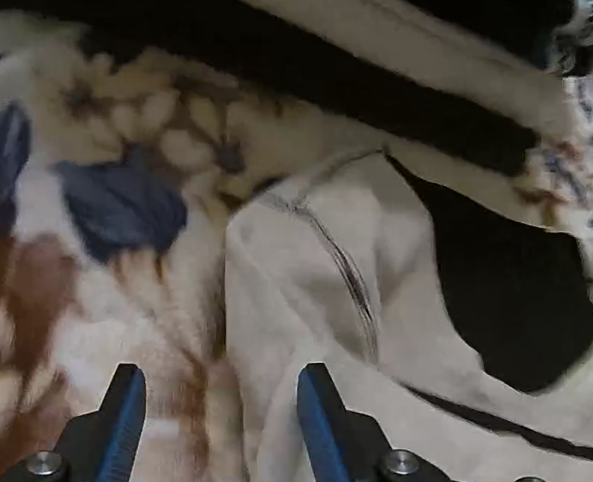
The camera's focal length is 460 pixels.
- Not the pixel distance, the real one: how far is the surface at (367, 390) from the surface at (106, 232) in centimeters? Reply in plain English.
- The distance separating the surface at (367, 390) and the surface at (106, 232) is roughly 11.5 centimeters.
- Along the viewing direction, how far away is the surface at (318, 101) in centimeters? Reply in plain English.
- In this image, the depth of the surface at (318, 101) is roughly 20.4 centimeters.
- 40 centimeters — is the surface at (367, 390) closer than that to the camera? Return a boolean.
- True
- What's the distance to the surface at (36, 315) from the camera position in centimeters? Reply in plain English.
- The depth of the surface at (36, 315) is 13.7 centimeters.
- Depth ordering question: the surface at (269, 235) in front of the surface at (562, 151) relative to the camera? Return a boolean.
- True
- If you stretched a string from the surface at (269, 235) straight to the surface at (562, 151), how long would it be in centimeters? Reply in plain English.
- The segment joining the surface at (269, 235) and the surface at (562, 151) has a length of 26.1 centimeters.
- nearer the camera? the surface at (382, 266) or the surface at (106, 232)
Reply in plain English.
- Of the surface at (106, 232) and the surface at (382, 266), the one nearer the lens is the surface at (106, 232).
